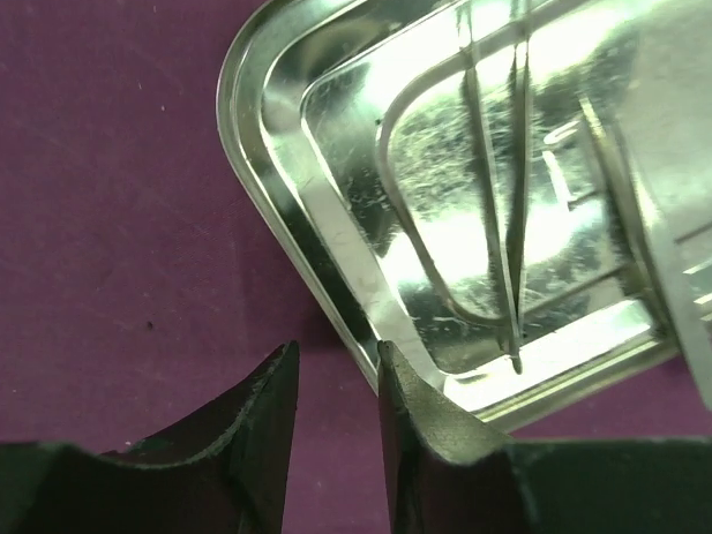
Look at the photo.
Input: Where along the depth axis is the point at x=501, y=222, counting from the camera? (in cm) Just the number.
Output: 15.2
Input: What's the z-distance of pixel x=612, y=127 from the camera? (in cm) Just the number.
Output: 14.3
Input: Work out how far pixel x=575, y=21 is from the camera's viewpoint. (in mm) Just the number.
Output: 131
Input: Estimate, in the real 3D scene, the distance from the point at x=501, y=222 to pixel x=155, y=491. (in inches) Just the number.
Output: 5.2
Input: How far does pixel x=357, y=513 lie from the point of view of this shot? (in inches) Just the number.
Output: 7.8
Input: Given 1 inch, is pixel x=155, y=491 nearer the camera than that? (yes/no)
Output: no
